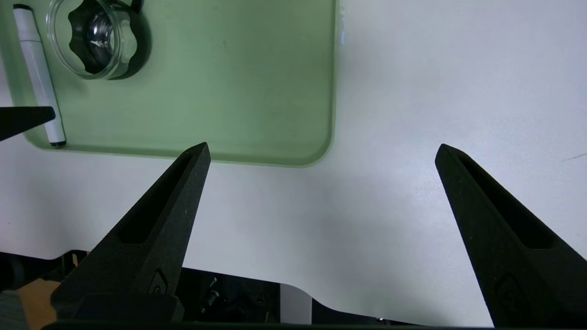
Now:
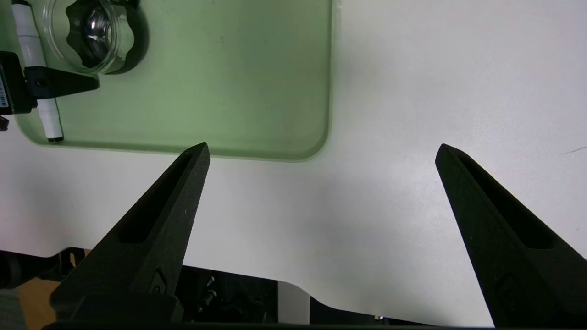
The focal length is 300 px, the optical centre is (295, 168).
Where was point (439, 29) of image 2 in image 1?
[440, 34]
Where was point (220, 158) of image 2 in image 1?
[222, 163]
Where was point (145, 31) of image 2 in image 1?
[147, 36]
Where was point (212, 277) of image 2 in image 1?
[214, 278]
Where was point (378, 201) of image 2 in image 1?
[380, 205]
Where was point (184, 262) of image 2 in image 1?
[186, 263]
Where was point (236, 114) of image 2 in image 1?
[238, 118]
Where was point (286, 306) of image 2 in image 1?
[289, 308]
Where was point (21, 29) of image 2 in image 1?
[23, 34]
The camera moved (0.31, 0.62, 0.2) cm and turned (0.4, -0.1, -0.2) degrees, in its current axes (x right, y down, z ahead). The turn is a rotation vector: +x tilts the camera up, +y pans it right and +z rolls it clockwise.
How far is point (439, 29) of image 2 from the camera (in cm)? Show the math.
In image 1: (440, 34)
Lens distortion: small
Corrected for the turn = (440, 34) rotated by (-0.4, 0.1, 0.2) degrees = (441, 37)
Disparity in y = 37 - 29 = 8 px, too small to triangulate
Depth by eye ~ 25.0 cm
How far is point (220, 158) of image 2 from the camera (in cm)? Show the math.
In image 1: (222, 163)
Lens distortion: small
Corrected for the turn = (222, 163) rotated by (-0.4, 0.1, 0.2) degrees = (223, 165)
Disparity in y = 165 - 158 = 7 px, too small to triangulate
Depth by eye ~ 31.7 cm
